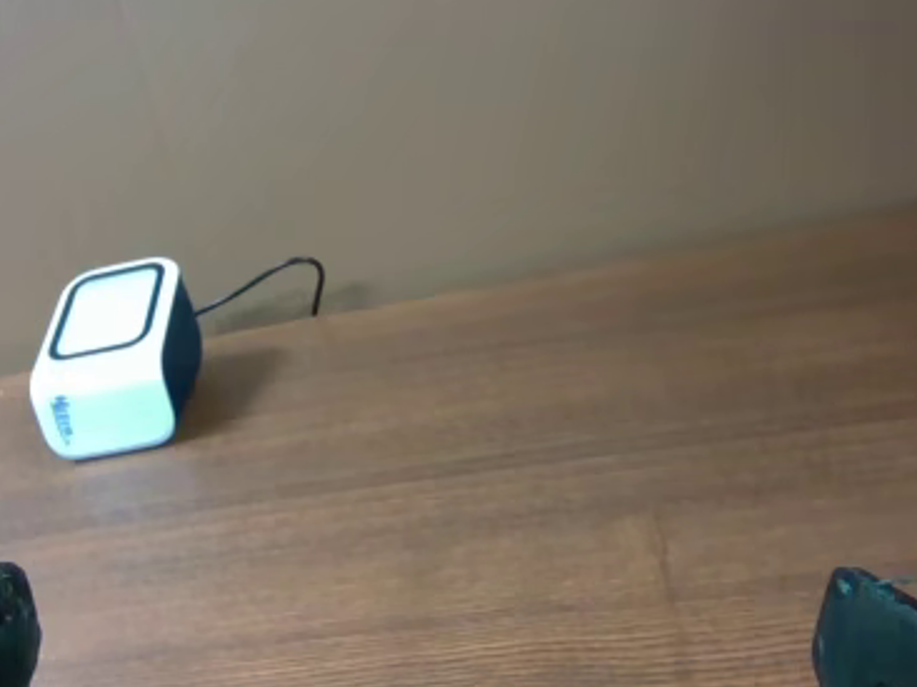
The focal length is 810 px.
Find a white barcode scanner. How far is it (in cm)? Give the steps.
Position in the image: (121, 350)
Edges: (33, 375), (200, 342)
Apparent size = √((200 - 33)² + (375 - 342)²) = 170 px
Real size ≈ 11.1 cm
Depth = focal length × real size / apparent size = 810 × 11.1 / 170 = 52.9 cm
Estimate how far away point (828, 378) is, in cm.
43.1
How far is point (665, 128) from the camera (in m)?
0.60
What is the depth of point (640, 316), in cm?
53.9
